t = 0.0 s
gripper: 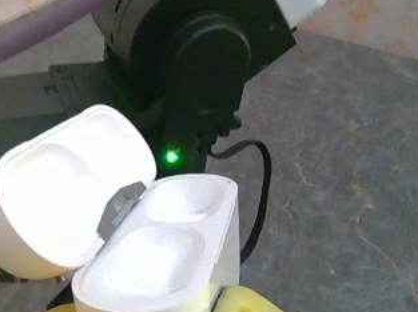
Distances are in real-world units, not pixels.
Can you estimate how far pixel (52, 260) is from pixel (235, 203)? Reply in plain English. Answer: Pixel (52, 260) lies at a distance from pixel (235, 203) of about 0.045 metres.
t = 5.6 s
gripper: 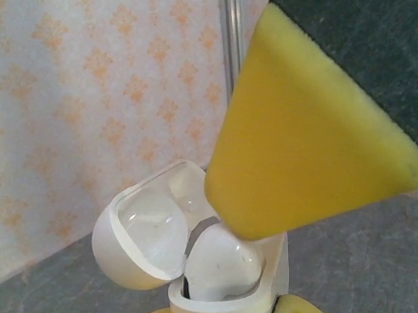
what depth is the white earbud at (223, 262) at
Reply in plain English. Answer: The distance from the camera to the white earbud at (223, 262) is 0.076 metres.
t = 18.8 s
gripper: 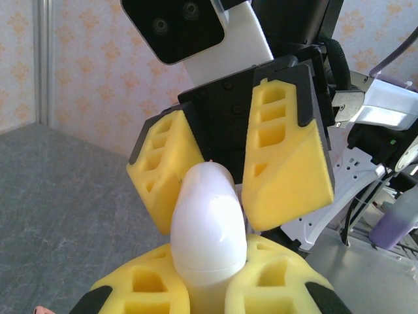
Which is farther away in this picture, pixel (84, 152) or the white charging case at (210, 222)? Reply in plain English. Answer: Seen from the camera, of pixel (84, 152) and the white charging case at (210, 222) the further one is pixel (84, 152).
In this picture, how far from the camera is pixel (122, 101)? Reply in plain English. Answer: Looking through the camera, pixel (122, 101) is about 0.776 metres away.
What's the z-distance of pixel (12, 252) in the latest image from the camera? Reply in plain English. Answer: The estimated depth of pixel (12, 252) in the latest image from the camera is 0.439 metres.
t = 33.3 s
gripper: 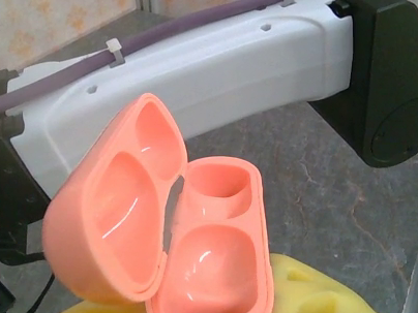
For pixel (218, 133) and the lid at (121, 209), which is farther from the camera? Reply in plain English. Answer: For pixel (218, 133) versus the lid at (121, 209), the deeper object is pixel (218, 133).
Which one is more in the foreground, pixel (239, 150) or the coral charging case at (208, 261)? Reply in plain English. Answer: Between the coral charging case at (208, 261) and pixel (239, 150), the nearer to the camera turns out to be the coral charging case at (208, 261).
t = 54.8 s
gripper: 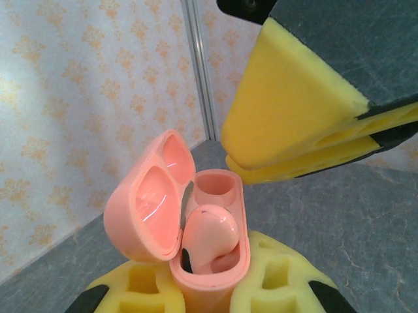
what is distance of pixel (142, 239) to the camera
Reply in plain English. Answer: Looking through the camera, pixel (142, 239) is about 0.055 metres away.
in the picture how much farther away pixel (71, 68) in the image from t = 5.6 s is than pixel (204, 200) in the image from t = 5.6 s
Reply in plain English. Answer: Taking pixel (204, 200) in the image from t = 5.6 s as the reference, pixel (71, 68) in the image from t = 5.6 s is farther away by 0.548 metres.
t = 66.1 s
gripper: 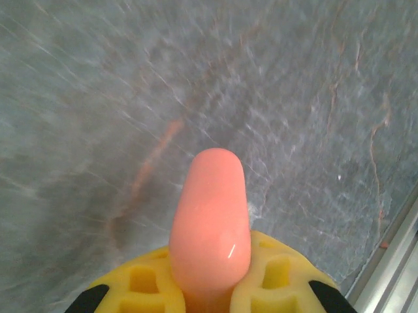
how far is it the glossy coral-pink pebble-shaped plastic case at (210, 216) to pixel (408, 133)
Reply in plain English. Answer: The glossy coral-pink pebble-shaped plastic case at (210, 216) and pixel (408, 133) are 0.310 metres apart.
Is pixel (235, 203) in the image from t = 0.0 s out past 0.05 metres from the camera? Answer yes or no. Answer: Yes.
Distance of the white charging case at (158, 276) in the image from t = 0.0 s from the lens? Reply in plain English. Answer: By my estimate, the white charging case at (158, 276) in the image from t = 0.0 s is 0.083 metres from the camera.
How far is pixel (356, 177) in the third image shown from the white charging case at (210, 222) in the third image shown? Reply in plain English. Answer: Taking depth into account, pixel (356, 177) in the third image shown and the white charging case at (210, 222) in the third image shown are 0.439 metres apart.
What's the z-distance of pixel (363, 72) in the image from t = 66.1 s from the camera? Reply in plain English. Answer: Pixel (363, 72) in the image from t = 66.1 s is at a depth of 0.257 metres.
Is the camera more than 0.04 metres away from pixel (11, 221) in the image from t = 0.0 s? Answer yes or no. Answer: Yes.
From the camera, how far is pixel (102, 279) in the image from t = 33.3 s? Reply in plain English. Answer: Looking through the camera, pixel (102, 279) in the image from t = 33.3 s is about 0.055 metres away.
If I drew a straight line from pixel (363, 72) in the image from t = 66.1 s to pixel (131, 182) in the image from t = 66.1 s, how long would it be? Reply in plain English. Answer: The Euclidean distance from pixel (363, 72) in the image from t = 66.1 s to pixel (131, 182) in the image from t = 66.1 s measures 0.252 metres.
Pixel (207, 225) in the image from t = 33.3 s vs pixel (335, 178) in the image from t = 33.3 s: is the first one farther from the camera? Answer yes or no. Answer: No.
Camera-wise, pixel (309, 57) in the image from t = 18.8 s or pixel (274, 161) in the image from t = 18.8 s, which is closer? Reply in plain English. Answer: Measured from the camera, the closer of pixel (309, 57) in the image from t = 18.8 s and pixel (274, 161) in the image from t = 18.8 s is pixel (274, 161) in the image from t = 18.8 s.
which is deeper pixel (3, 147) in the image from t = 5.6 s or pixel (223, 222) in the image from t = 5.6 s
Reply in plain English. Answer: Between pixel (223, 222) in the image from t = 5.6 s and pixel (3, 147) in the image from t = 5.6 s, the one that lies farther from the camera is pixel (3, 147) in the image from t = 5.6 s.
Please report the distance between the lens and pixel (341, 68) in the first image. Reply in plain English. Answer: From the lens, pixel (341, 68) in the first image is about 0.742 metres away.
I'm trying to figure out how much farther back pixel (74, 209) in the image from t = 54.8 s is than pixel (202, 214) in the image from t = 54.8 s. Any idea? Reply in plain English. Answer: The depth of pixel (74, 209) in the image from t = 54.8 s exceeds that of pixel (202, 214) in the image from t = 54.8 s by 0.560 metres.
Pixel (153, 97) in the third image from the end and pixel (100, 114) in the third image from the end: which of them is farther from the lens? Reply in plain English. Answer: Between pixel (153, 97) in the third image from the end and pixel (100, 114) in the third image from the end, the more distant from the lens is pixel (100, 114) in the third image from the end.
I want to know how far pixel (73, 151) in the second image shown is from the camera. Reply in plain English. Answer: The scene depth at pixel (73, 151) in the second image shown is 0.690 metres.
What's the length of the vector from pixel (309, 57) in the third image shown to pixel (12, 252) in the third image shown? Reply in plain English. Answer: From pixel (309, 57) in the third image shown to pixel (12, 252) in the third image shown it is 0.538 metres.
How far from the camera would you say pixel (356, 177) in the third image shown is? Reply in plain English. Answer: The distance from the camera to pixel (356, 177) in the third image shown is 0.426 metres.
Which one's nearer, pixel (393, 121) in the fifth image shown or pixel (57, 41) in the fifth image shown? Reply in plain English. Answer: Of pixel (393, 121) in the fifth image shown and pixel (57, 41) in the fifth image shown, nearest the camera position is pixel (393, 121) in the fifth image shown.
